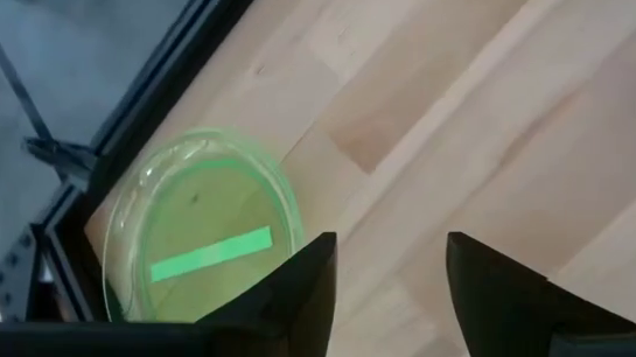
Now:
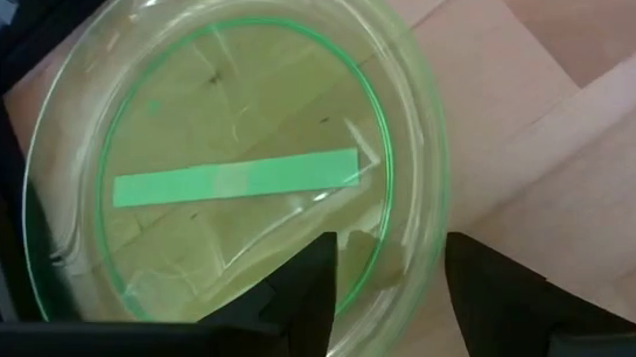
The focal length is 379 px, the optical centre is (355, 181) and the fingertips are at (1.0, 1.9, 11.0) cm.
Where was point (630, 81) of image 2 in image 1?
[390, 166]
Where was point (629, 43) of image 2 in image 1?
[387, 146]
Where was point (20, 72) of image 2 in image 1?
[91, 212]
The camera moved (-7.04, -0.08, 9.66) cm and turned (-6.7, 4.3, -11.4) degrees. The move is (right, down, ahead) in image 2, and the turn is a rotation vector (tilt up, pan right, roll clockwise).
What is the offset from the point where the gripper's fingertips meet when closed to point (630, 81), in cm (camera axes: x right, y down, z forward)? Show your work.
Same point in image 1: (390, 166)
Lens distortion: small
With the camera's turn undone = (390, 166) rotated by (6.7, -4.3, 11.4) degrees = (369, 126)
Shift in x = 369 - 630 = -261 px
Pixels from centre = 369 - 355 = 14 px
Depth = (focal length × move right - pixels from centre × move ahead) / shift = (379 × (-7.04) - 14 × 9.66) / (-261) = (-2668.16 - 135.24) / (-261) = -2803.4 / (-261) = 10.7 cm
Right of the camera ≈ 7.9 cm
Down from the camera ≈ -2.9 cm
From the fingertips = (right, down, depth) - fingertips = (7.9, -2.9, 10.7) - (1.0, 1.9, 11.0) = (6.9, -4.8, -0.3) cm
Would closing now pinch that exact spot? no
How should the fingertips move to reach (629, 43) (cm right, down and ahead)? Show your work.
Same point in image 1: (387, 146)
Lens distortion: small
With the camera's turn undone = (387, 146) rotated by (6.7, -4.3, 11.4) degrees = (370, 105)
Shift in x = 370 - 629 = -259 px
Pixels from centre = 370 - 355 = 15 px
Depth = (focal length × move right - pixels from centre × move ahead) / shift = (379 × (-7.04) - 15 × 9.66) / (-259) = (-2668.16 - 144.9) / (-259) = -2813.06 / (-259) = 10.9 cm
Right of the camera = (x - centre x) × depth / focal length = (629 - 355) × 10.9 / 379 = 7.9 cm
Down from the camera = (y - centre y) × depth / focal length = (43 - 181) × 10.9 / 379 = -4.0 cm
From the fingertips = (right, down, depth) - fingertips = (7.9, -4.0, 10.9) - (1.0, 1.9, 11.0) = (6.9, -5.9, -0.1) cm
Would closing now pinch that exact spot? no
